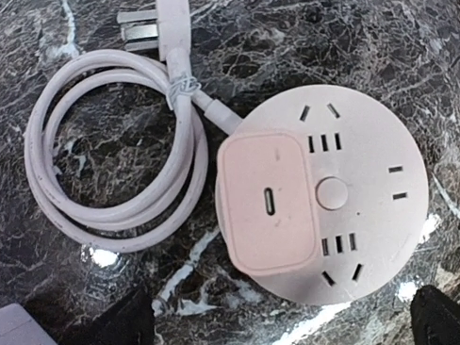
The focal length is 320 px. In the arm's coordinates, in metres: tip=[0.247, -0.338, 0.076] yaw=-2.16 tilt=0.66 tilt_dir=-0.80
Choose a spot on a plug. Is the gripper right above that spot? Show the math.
Plug: pixel (267, 213)
Going straight down, the gripper lands at: (273, 287)
Error right in the image ≈ -0.007 m
Error up in the image ≈ 0.032 m
Image right, in the arm's axes = (cos(yaw), sin(yaw)) = (cos(-2.16), sin(-2.16)) = (-0.556, -0.831)
Image up, in the arm's axes = (-sin(yaw), cos(yaw)) = (0.831, -0.556)
Move = error right × image right + error up × image up = -0.007 × (-0.556, -0.831) + 0.032 × (0.831, -0.556) = (0.030, -0.012) m
Target = tip + move = (0.247, -0.338) + (0.030, -0.012) = (0.277, -0.350) m
Length of the move = √(0.030² + (-0.012)²) = 0.032 m
Lined up (within 0.02 m)? 0.032 ≥ 0.02, so no
